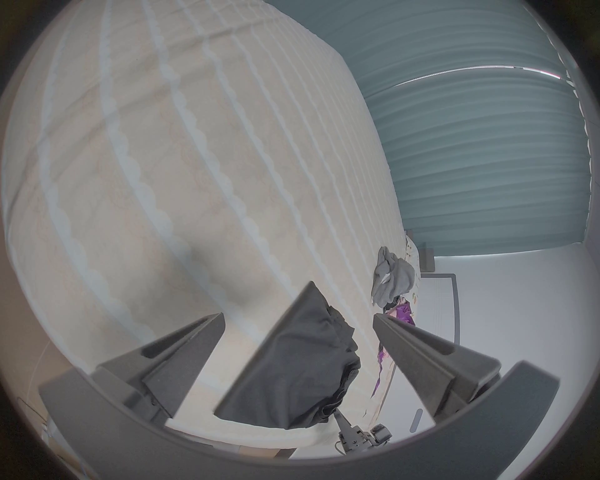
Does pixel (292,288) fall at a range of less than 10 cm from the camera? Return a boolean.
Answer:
False
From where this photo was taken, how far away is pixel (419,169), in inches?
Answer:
About 43.9 in.
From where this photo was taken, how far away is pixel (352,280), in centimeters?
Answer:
37.6 cm.
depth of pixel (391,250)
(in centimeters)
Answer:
Estimated at 72.7 cm.
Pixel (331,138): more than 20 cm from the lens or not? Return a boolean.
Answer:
True
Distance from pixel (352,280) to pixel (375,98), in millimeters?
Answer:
About 1453 mm, straight-line.
